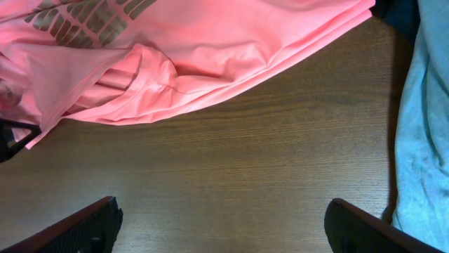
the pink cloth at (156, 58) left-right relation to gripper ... left
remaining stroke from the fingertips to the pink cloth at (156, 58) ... 241 millimetres
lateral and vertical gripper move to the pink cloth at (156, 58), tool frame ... left: 90 millimetres; up: 27 millimetres
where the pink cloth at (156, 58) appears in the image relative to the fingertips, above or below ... above
